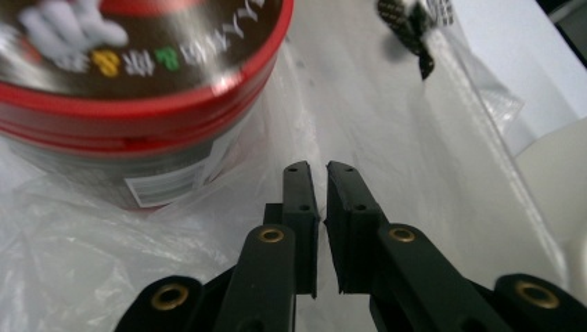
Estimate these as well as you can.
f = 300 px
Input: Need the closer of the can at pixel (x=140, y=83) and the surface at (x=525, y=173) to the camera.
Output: The can at pixel (x=140, y=83).
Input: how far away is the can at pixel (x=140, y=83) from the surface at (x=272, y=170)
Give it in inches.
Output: 2.6 in.
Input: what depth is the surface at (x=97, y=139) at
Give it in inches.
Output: 1.7 in.
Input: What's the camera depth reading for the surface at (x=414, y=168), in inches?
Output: 6.4 in.
